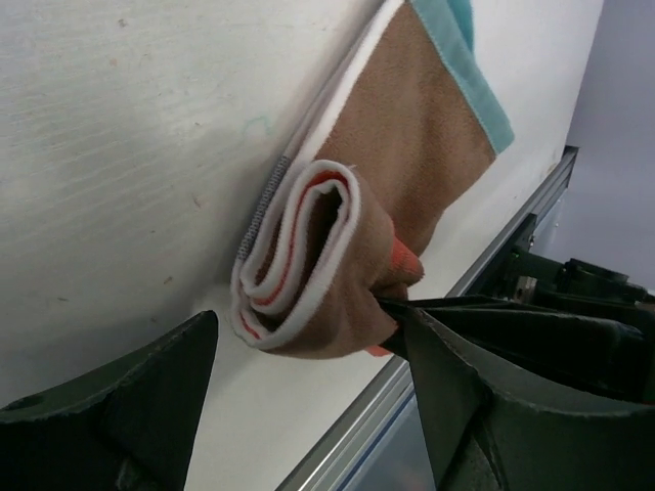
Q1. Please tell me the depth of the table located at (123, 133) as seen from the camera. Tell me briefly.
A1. 113 mm.

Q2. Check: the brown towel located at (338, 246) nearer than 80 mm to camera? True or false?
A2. False.

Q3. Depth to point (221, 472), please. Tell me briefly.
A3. 202 mm or so.

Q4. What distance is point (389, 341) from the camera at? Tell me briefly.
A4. About 189 mm from the camera.

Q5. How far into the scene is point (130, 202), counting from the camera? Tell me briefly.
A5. About 121 mm from the camera.

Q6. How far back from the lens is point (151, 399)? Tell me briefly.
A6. Point (151, 399) sits about 93 mm away.

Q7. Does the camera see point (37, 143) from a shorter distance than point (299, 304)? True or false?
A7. True.

